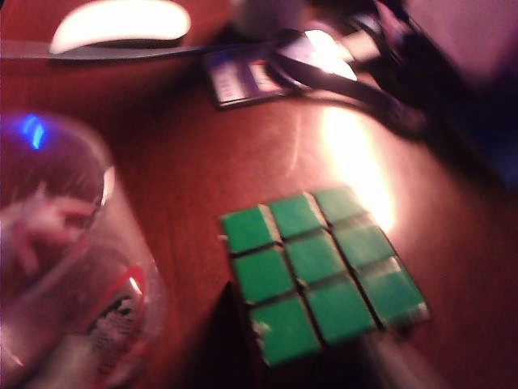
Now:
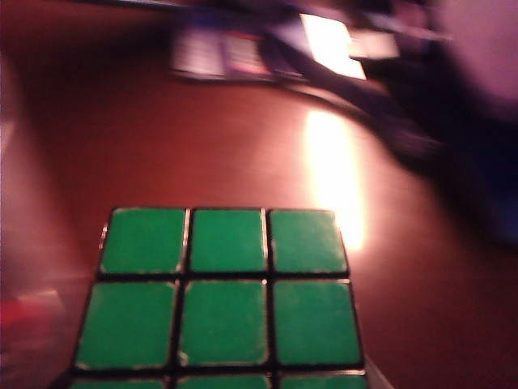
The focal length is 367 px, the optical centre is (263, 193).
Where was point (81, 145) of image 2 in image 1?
[161, 173]
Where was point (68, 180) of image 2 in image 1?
[161, 199]
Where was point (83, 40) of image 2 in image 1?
[134, 93]
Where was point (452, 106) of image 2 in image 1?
[435, 84]
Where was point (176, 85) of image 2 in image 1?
[215, 113]
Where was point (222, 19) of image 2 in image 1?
[235, 53]
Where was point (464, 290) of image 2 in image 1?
[473, 221]
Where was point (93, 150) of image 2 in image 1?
[171, 174]
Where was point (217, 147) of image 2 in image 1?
[260, 154]
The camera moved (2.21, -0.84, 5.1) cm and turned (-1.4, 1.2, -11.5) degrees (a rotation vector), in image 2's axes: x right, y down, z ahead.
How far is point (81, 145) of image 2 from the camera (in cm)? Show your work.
Same point in image 1: (161, 173)
Lens distortion: small
Without the rotation = (161, 173) rotated by (1.4, -1.2, 11.5) degrees = (159, 143)
Shift in x = 159 - 81 = 78 px
Pixels from centre = 159 - 263 = -104 px
Depth = (focal length * move right - pixels from centre * move ahead) / shift = (367 * 2.21 - (-104) * 5.1) / 78 = (811.07 - (-530.4)) / 78 = 1341.47 / 78 = 17.2 cm
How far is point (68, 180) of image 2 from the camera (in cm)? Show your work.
Same point in image 1: (161, 199)
Lens distortion: small
Without the rotation = (161, 199) rotated by (1.4, -1.2, 11.5) degrees = (154, 169)
Shift in x = 154 - 68 = 86 px
Pixels from centre = 154 - 263 = -109 px
Depth = (focal length * move right - pixels from centre * move ahead) / shift = (367 * 2.21 - (-109) * 5.1) / 86 = (811.07 - (-555.9)) / 86 = 1366.97 / 86 = 15.9 cm
